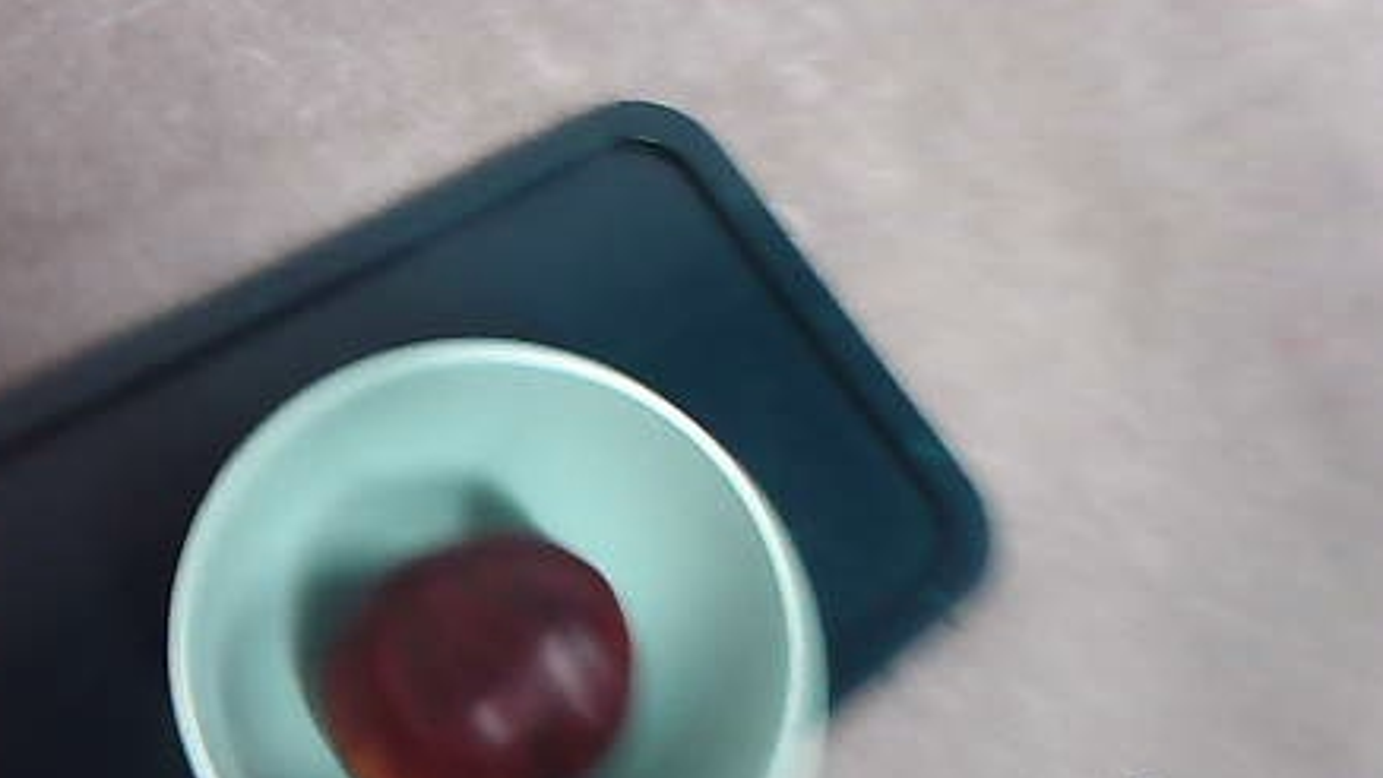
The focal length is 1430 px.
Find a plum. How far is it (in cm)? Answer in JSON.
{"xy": [479, 684], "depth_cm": 28.6}
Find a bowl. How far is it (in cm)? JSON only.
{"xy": [748, 561], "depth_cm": 30.5}
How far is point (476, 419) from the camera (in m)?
0.31
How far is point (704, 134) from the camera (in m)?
0.39
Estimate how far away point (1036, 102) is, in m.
0.44
